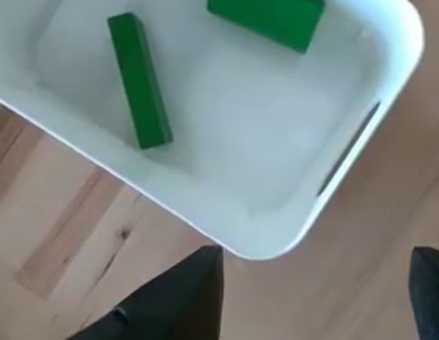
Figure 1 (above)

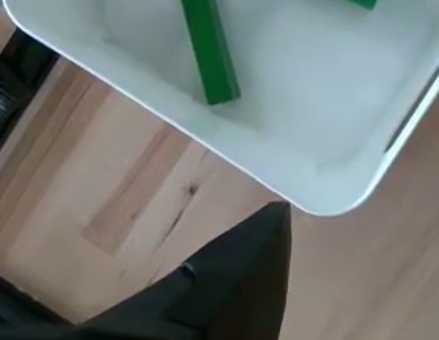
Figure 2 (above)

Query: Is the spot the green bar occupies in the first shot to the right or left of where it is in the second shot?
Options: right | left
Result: left
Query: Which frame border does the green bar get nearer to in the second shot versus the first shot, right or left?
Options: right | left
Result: right
